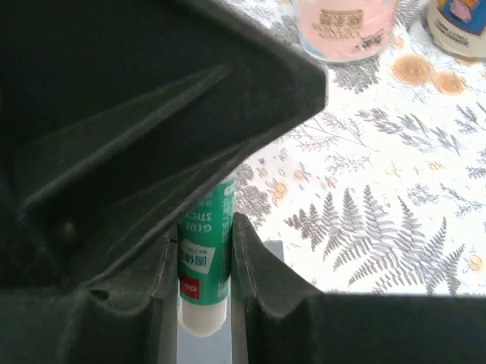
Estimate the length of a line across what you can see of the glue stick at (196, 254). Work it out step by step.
Real size ≈ 1.3 cm
Edge pixels: (179, 253), (229, 256)
Apparent size = sqrt((229 - 179)^2 + (256 - 253)^2) = 50 px
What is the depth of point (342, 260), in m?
0.36
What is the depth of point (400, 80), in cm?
42.8
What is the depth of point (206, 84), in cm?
8.2
